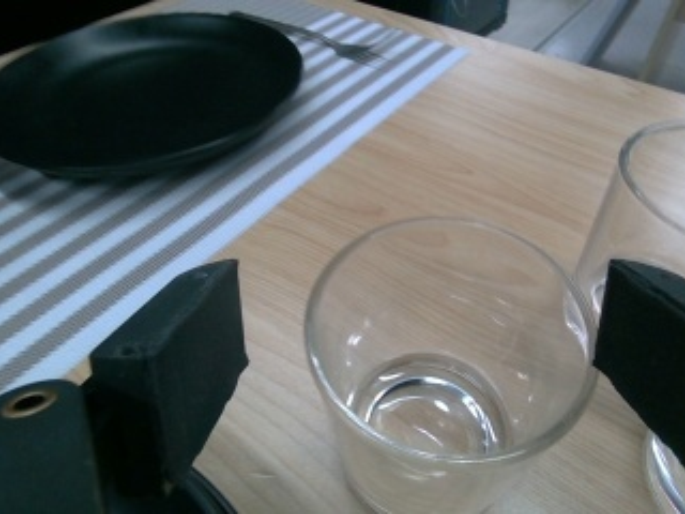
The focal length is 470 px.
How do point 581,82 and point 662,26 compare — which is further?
point 662,26

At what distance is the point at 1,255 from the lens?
25.9 centimetres

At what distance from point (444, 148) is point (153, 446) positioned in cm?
27.4

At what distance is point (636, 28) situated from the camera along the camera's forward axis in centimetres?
190.8

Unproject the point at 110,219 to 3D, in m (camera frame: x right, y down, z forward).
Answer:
(-0.130, -0.021, 0.273)

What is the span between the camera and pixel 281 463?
0.177m

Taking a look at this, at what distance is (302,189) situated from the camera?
11.14 inches

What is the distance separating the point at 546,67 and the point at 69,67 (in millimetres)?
377

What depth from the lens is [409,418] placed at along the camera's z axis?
17.1 centimetres

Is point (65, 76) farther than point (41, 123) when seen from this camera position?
Yes

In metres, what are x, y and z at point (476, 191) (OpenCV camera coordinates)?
(0.080, -0.039, 0.273)

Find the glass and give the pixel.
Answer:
[448,363]

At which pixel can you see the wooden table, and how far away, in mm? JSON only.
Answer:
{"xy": [486, 118], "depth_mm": 325}

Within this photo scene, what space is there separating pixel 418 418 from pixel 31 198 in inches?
10.28

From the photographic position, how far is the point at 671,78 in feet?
5.258

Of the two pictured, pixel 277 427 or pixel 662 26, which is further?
pixel 662 26

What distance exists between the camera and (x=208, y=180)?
29.2 cm

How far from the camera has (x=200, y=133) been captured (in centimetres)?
31.3

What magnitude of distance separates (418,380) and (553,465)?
0.060 meters
